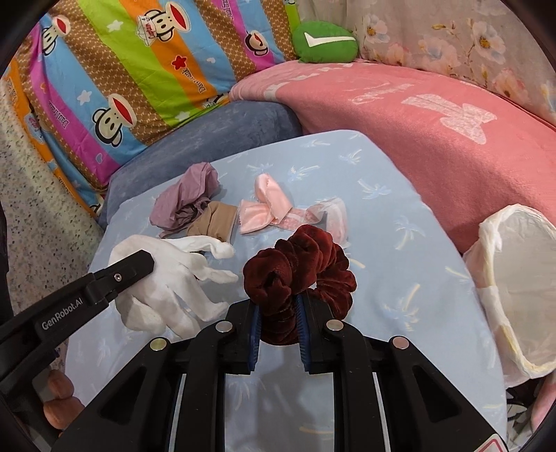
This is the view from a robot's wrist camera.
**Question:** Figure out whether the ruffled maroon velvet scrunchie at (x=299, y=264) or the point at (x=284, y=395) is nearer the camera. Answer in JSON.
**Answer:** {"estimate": "ruffled maroon velvet scrunchie at (x=299, y=264)"}

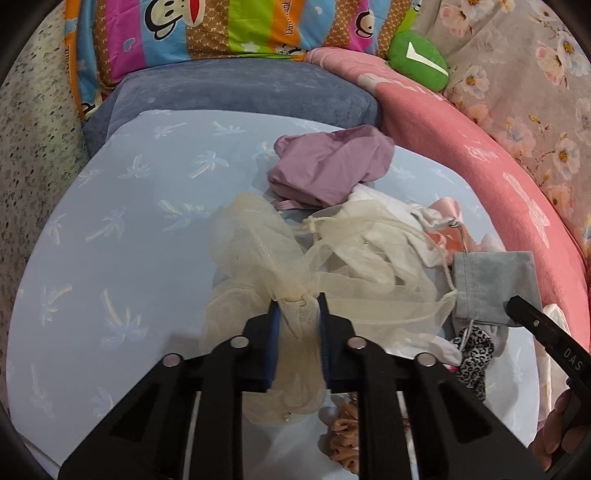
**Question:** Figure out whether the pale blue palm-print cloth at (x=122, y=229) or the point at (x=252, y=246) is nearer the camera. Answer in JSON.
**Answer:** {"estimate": "point at (x=252, y=246)"}

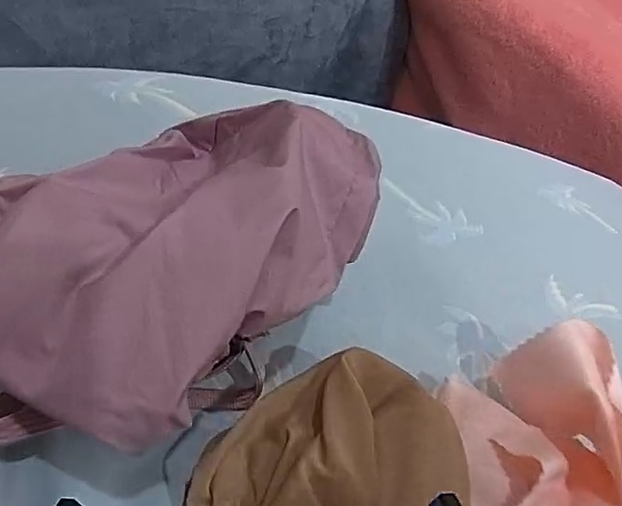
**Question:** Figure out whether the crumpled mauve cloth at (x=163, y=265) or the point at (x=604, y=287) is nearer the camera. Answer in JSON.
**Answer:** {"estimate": "crumpled mauve cloth at (x=163, y=265)"}

